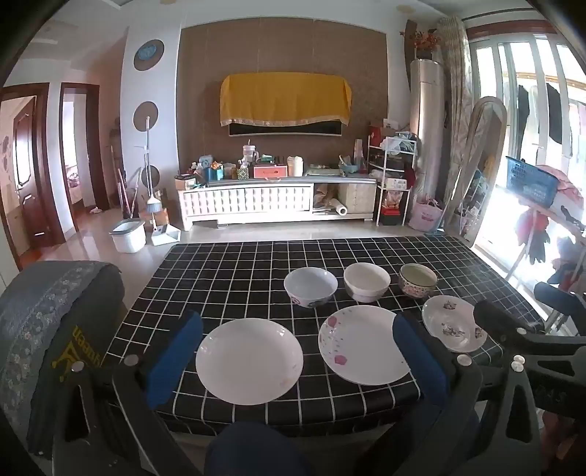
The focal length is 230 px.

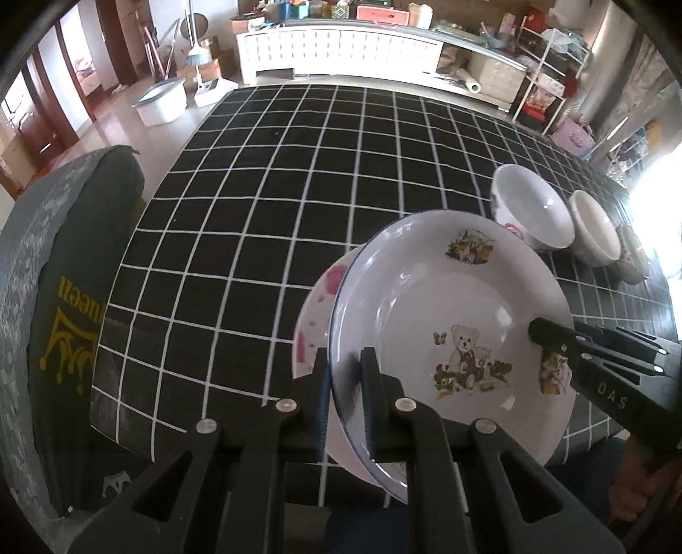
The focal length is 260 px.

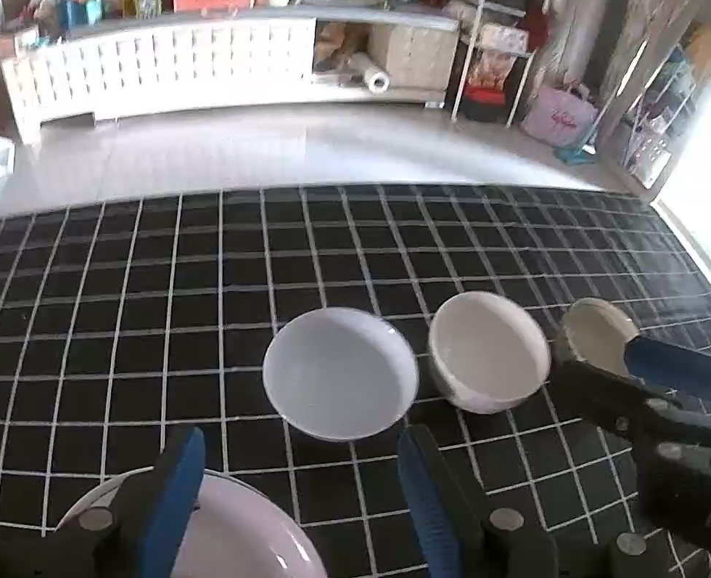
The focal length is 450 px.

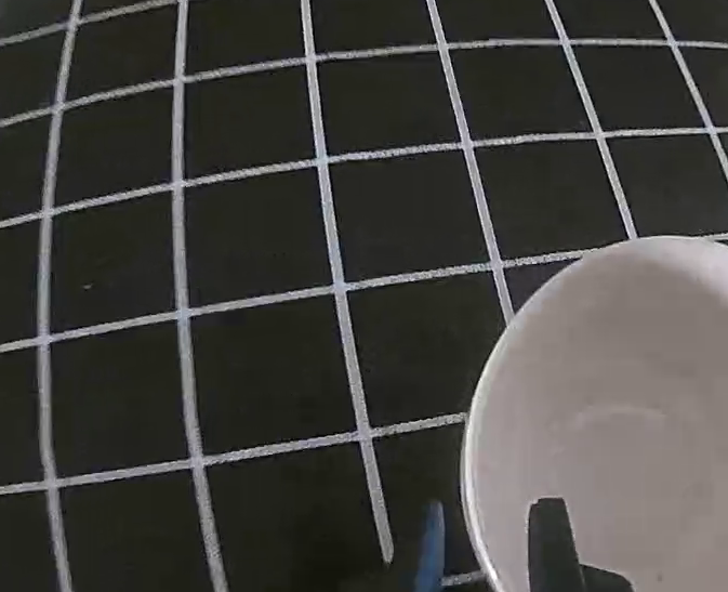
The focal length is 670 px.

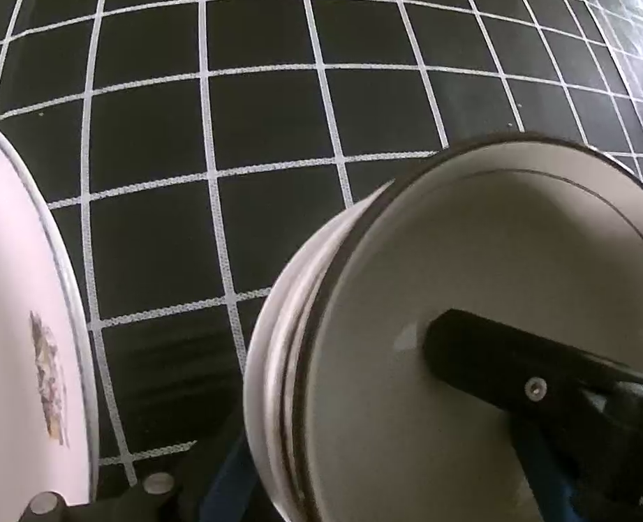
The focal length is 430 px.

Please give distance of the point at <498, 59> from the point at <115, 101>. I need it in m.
0.27 meters
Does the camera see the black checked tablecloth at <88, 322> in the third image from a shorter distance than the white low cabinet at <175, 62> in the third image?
Yes
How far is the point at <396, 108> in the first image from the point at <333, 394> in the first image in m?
2.48 meters
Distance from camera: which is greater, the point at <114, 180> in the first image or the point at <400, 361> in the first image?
The point at <114, 180> in the first image
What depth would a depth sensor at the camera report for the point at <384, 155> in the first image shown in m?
1.74 meters
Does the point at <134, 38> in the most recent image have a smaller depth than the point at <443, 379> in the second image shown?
No
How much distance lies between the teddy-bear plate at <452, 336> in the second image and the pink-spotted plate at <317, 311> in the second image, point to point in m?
0.09 meters
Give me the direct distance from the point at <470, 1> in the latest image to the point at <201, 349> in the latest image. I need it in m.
0.32 meters
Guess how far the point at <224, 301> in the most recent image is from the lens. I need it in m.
0.20 meters
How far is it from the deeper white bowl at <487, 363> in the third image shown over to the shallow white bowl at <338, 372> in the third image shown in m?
0.14 meters
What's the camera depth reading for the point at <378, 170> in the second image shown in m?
0.28 meters
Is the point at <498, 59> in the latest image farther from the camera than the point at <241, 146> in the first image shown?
No
